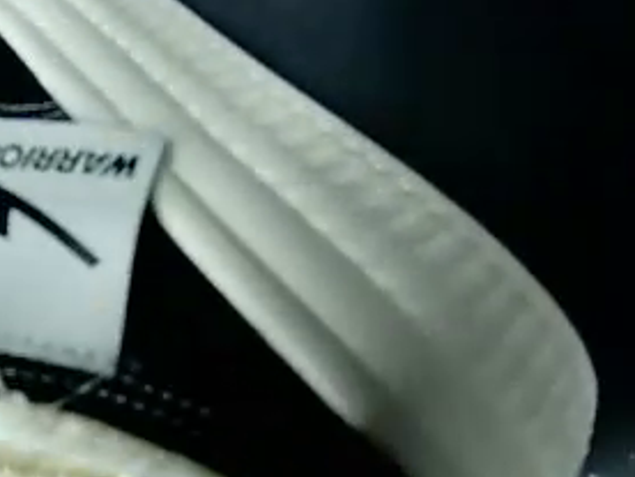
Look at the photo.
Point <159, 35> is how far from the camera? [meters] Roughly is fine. 0.08 meters.
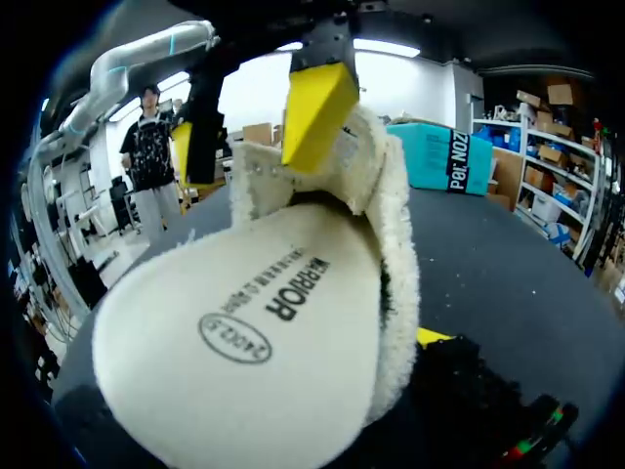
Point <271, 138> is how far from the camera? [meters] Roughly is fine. 1.55 meters.
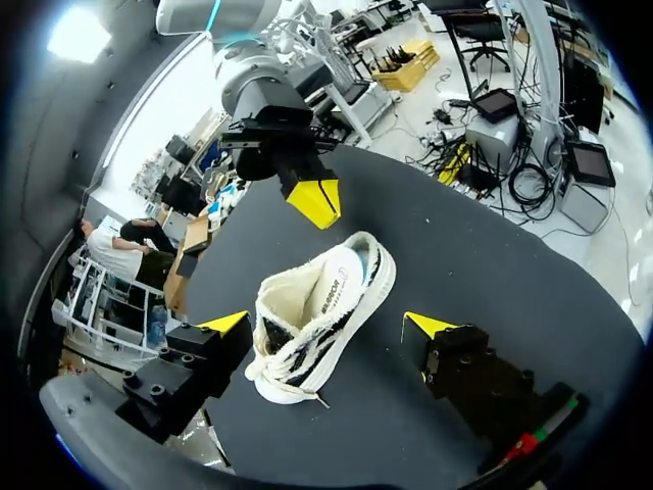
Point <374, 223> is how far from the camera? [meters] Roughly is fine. 0.30 meters.
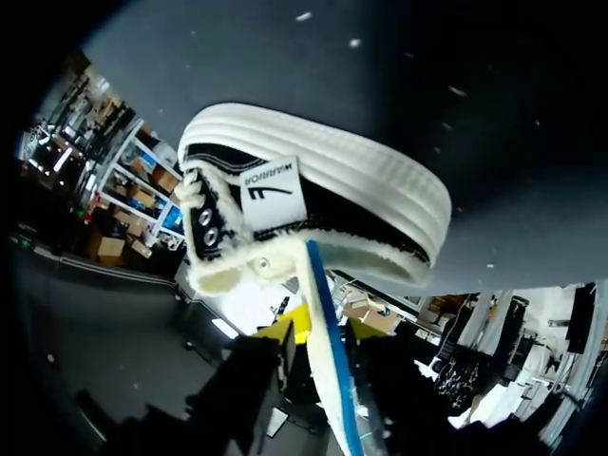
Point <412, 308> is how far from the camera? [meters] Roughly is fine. 1.24 meters.
